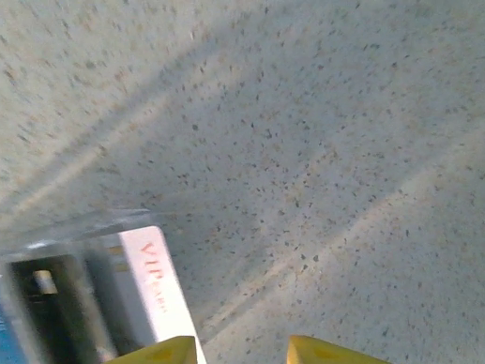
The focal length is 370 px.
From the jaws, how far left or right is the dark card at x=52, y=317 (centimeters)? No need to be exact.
For the dark card at x=52, y=317: 8 cm left.

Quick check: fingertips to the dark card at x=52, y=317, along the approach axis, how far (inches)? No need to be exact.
Approx. 2 in.

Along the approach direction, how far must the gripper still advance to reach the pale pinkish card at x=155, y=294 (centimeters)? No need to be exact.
I'd say 6 cm.

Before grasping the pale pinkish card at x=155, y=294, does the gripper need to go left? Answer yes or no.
Yes.

